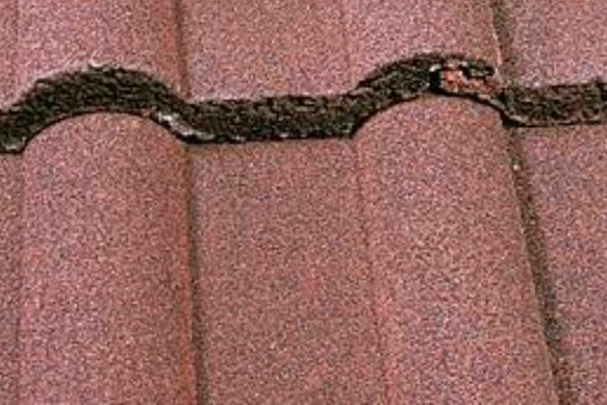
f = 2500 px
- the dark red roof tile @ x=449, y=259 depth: 1059 millimeters
